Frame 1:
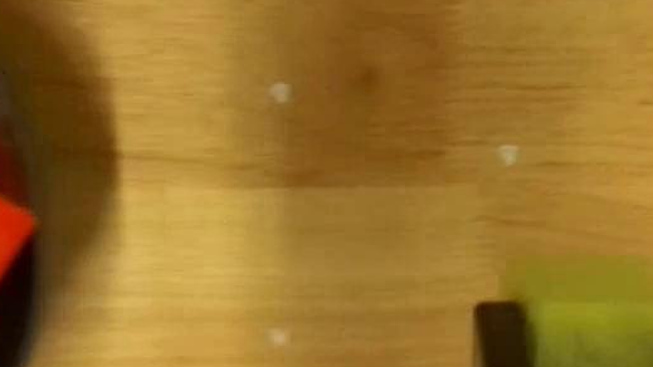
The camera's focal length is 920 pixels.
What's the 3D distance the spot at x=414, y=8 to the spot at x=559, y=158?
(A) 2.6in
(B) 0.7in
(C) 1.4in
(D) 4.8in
A
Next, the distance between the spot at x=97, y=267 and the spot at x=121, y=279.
0.3in
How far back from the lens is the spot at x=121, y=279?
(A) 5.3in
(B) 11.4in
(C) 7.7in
B
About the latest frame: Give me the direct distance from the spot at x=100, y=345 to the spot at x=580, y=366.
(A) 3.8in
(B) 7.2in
B
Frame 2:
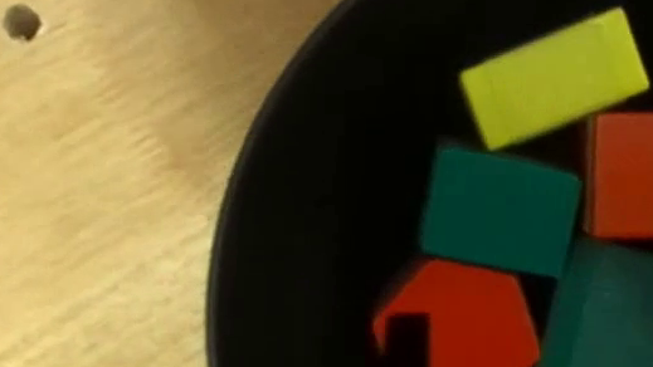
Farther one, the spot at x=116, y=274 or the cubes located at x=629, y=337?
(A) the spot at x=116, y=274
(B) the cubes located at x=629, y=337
A
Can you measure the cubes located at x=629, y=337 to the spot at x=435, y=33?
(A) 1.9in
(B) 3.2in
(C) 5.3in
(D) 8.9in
B
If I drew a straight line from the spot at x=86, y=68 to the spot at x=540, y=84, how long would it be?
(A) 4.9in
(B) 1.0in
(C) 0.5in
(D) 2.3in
A
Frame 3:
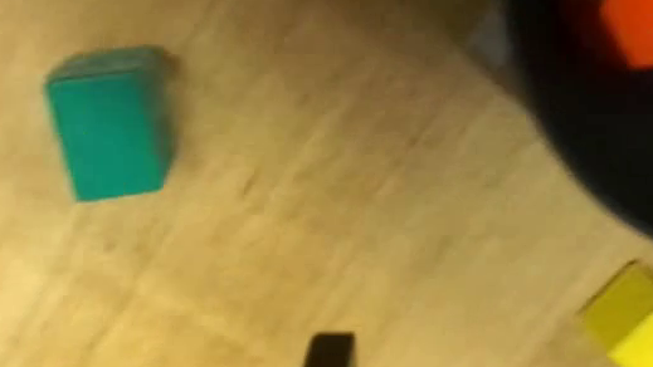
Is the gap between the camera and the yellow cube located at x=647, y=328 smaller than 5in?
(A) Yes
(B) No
B
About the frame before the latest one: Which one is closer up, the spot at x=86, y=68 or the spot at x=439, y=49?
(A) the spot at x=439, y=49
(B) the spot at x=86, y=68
A
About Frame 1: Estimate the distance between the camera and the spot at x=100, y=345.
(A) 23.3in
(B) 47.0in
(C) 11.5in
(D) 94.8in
C
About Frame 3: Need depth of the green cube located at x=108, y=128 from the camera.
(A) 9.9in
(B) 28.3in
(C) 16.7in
A
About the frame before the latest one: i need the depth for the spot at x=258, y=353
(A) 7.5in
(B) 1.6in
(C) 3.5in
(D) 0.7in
A
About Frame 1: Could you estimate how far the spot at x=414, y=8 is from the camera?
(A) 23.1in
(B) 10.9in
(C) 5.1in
B
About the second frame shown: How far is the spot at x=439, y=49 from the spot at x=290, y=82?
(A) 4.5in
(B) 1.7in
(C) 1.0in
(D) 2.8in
B
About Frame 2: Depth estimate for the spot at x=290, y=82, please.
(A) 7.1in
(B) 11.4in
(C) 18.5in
A
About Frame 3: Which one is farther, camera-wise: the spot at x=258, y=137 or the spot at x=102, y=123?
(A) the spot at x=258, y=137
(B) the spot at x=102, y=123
A
